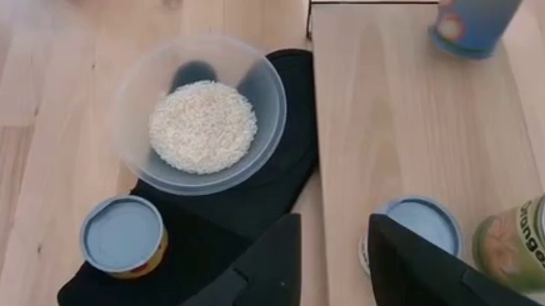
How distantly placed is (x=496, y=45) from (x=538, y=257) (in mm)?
248

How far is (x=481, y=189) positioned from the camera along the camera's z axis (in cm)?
35.2

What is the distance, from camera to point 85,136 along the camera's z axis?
428 mm

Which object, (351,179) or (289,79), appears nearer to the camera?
(351,179)

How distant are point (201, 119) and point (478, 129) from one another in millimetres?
266

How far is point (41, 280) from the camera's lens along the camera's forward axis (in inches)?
14.83

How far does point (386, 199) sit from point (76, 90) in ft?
1.126

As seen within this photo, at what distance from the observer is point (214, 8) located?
48.6cm

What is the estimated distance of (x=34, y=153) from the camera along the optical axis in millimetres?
423

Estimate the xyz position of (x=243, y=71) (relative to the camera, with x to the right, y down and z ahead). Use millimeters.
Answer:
(-29, -81, 409)

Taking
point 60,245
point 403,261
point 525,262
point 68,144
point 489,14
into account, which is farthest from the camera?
point 68,144

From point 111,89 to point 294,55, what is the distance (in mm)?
201

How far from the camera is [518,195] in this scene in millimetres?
349

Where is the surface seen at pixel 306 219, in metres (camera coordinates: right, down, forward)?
(0.034, 0.064, 0.389)

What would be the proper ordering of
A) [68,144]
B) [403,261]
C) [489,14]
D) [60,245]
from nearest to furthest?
[403,261] < [489,14] < [60,245] < [68,144]

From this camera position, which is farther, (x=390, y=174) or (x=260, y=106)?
(x=260, y=106)

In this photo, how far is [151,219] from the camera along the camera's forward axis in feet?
1.142

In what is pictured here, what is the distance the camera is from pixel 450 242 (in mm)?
283

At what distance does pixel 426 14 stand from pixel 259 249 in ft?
1.376

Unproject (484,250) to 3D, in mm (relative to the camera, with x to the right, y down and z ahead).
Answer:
(171, 78, 314)

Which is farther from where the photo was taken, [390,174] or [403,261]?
[390,174]

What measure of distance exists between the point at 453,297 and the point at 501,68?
0.412 meters

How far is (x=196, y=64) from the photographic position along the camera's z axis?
1.387ft
